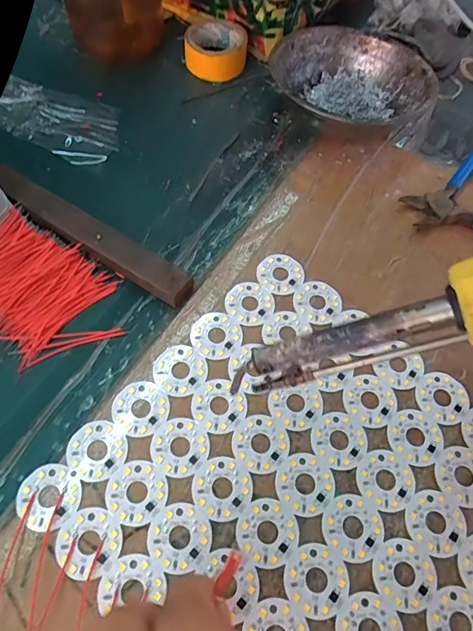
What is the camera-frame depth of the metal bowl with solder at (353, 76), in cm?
36.0
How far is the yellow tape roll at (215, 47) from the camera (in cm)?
39.1
